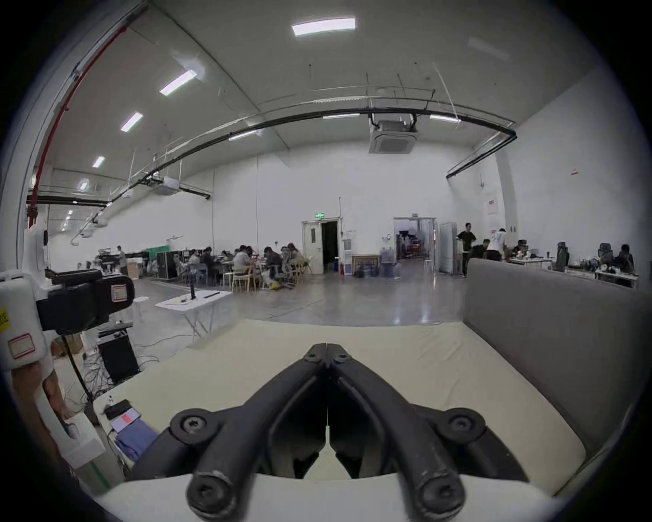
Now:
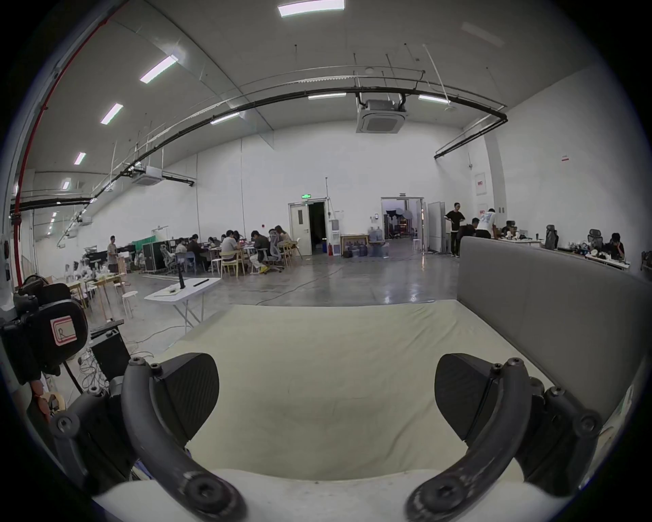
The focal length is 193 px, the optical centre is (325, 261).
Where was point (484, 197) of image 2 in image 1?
[496, 216]
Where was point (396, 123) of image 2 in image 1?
[408, 143]
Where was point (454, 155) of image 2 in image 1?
[466, 174]
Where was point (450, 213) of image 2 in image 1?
[461, 234]
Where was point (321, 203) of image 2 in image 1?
[334, 222]
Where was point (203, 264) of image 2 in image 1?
[215, 277]
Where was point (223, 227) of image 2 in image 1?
[236, 241]
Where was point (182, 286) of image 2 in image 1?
[193, 297]
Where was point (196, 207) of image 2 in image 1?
[211, 220]
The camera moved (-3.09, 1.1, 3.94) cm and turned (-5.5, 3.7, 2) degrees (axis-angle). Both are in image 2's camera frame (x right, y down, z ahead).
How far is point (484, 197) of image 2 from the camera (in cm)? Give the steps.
Same point in image 1: (496, 216)
Lens distortion: too large to triangulate
Depth by eye ≈ 565.0 cm
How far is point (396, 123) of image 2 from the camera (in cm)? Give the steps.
Same point in image 1: (408, 143)
Lens distortion: too large to triangulate
Depth by eye ≈ 332.1 cm
